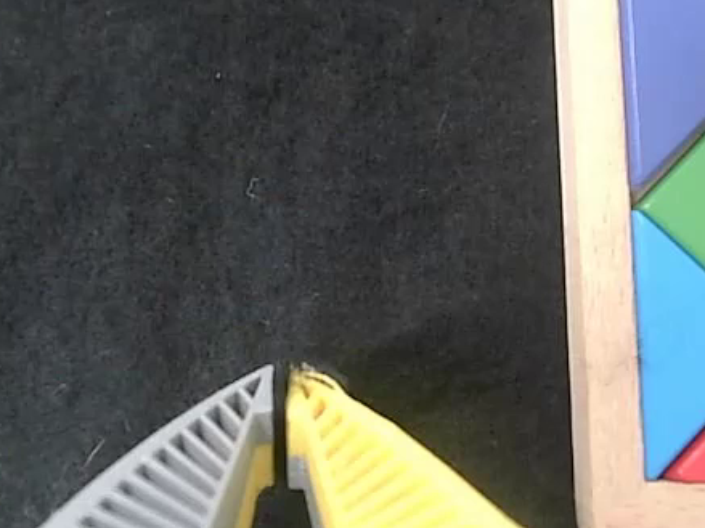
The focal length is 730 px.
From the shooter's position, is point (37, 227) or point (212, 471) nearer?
point (212, 471)

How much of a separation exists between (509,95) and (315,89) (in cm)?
3.7

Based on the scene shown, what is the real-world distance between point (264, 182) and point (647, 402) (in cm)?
7.9

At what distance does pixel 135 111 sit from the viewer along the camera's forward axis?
0.459 ft

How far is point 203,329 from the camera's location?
135 millimetres

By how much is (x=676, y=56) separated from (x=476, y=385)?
0.069 m

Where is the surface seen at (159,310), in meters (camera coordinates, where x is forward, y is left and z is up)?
(0.135, 0.036, -0.009)

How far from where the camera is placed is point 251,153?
13.9 centimetres

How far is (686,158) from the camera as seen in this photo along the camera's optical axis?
0.131m

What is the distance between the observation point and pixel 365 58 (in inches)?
5.58

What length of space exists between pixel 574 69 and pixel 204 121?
0.069 m

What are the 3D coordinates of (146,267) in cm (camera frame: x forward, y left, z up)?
(13.6, 3.9, -0.1)

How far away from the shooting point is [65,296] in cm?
13.5

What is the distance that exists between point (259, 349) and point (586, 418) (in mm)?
59

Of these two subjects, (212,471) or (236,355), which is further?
(236,355)

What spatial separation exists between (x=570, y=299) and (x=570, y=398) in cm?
1.8

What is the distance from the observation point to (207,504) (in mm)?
91

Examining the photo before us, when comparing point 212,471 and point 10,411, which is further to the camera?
point 10,411

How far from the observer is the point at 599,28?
13.6 centimetres

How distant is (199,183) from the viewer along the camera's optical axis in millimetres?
138

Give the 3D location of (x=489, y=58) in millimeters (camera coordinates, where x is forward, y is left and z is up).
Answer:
(142, -26, 39)
